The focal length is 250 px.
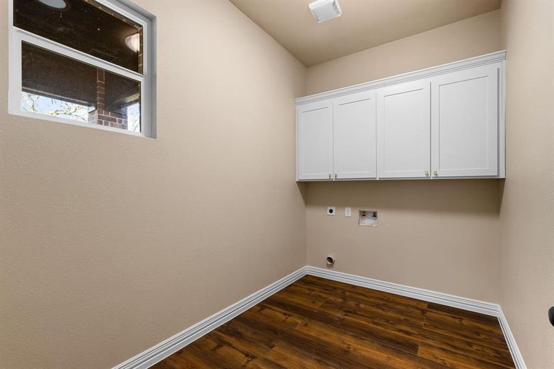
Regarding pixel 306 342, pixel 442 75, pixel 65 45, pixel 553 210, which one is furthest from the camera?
pixel 442 75

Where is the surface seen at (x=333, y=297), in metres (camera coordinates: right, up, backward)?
(0.63, -1.27, -2.86)

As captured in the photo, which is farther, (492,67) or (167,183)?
(492,67)

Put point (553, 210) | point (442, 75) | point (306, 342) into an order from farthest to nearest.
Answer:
point (442, 75), point (306, 342), point (553, 210)

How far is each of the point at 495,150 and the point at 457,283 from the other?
138 cm

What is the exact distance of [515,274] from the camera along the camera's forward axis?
6.08 ft

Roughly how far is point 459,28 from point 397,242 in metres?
2.40

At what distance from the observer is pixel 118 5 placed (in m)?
1.70

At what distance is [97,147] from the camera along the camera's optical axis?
60.3 inches

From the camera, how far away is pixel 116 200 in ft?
5.32

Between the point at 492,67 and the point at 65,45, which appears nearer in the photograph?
the point at 65,45

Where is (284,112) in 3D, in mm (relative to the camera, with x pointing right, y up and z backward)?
(98, 925, -3258)

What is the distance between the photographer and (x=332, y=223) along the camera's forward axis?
344 cm

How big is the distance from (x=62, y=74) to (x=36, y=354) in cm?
153

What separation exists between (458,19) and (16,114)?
376 centimetres

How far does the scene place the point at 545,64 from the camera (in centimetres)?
127

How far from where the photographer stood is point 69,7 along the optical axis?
1.53 metres

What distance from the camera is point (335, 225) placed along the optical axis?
342 cm

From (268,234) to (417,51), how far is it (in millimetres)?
2712

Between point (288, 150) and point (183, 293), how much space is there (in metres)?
2.04

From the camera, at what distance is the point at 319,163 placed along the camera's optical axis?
10.7 feet

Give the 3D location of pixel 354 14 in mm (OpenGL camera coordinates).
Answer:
(780, 1719, -2572)

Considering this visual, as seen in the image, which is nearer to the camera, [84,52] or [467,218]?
[84,52]
